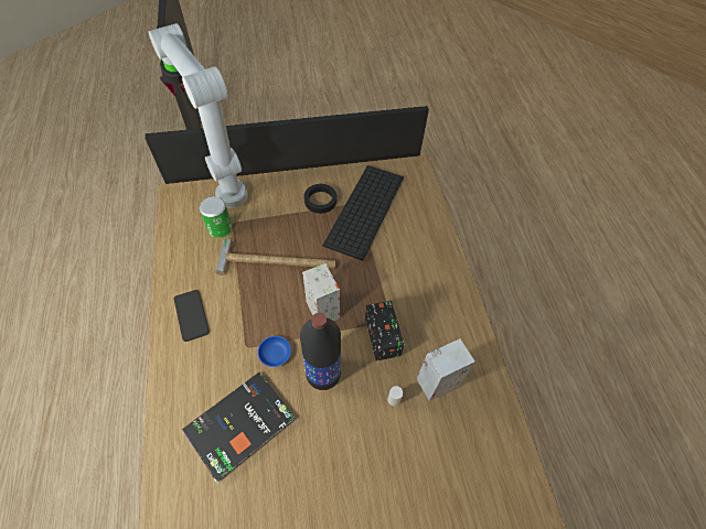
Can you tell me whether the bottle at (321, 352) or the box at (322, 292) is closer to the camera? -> bottle
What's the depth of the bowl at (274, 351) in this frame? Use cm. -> 123.2
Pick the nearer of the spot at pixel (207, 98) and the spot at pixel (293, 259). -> spot at pixel (207, 98)
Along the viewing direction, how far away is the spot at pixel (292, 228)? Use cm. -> 145.4
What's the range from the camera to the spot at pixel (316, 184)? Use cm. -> 152.2
